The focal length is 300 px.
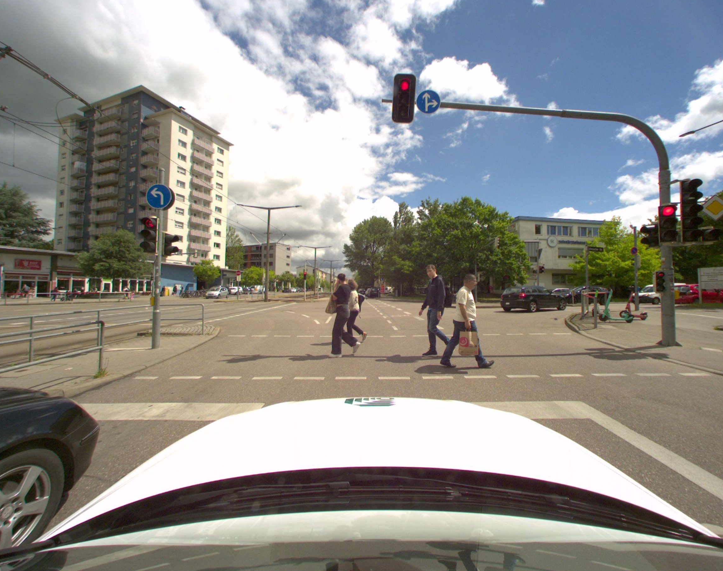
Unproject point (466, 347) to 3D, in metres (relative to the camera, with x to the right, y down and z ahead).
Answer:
(1.85, 1.08, 5.31)

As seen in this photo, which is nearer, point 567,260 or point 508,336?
point 508,336

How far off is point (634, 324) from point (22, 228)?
3324 inches

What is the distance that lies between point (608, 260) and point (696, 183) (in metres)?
36.1

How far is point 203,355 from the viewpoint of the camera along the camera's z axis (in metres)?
6.73

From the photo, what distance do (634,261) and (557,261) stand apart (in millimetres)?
7782

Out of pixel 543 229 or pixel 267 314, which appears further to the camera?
pixel 543 229

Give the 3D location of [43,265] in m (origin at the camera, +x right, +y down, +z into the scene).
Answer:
(-43.15, -2.68, 41.90)

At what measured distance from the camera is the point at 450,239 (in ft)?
111

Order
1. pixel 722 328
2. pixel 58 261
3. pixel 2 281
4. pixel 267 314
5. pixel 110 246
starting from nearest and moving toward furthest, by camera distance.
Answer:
pixel 722 328, pixel 267 314, pixel 2 281, pixel 110 246, pixel 58 261

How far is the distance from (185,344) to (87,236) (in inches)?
3241

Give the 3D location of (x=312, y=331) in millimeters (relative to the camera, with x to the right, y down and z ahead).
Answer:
(-1589, 1484, 10000)

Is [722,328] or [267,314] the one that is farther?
[267,314]

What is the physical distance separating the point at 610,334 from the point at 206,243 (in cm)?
7381

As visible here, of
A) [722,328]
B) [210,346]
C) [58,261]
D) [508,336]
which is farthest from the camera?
[58,261]

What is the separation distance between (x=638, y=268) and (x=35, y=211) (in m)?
96.1

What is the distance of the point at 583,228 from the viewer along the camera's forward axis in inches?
1591

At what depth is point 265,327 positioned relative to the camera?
10921 millimetres

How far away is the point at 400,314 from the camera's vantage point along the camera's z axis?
16296mm

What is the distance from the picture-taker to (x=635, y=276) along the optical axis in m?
33.2

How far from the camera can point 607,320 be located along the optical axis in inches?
426

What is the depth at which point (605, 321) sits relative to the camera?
10.5 m

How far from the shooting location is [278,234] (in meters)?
31.4
